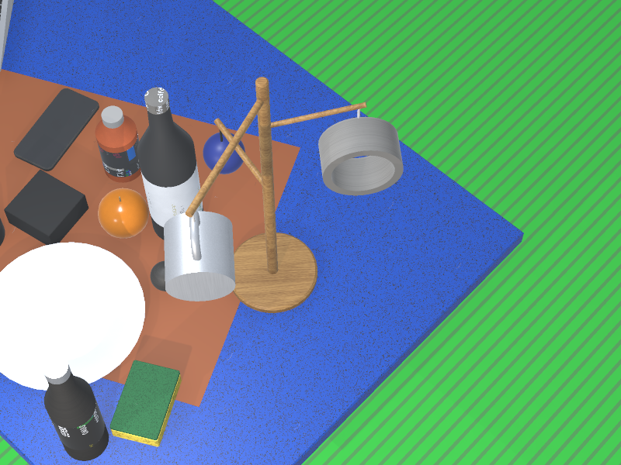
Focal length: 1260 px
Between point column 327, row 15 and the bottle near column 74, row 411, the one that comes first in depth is the bottle near column 74, row 411.
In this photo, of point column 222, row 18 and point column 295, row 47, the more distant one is point column 295, row 47.
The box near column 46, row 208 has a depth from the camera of 180 centimeters.
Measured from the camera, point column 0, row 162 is 189 centimeters away.
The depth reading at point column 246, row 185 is 187 centimeters.
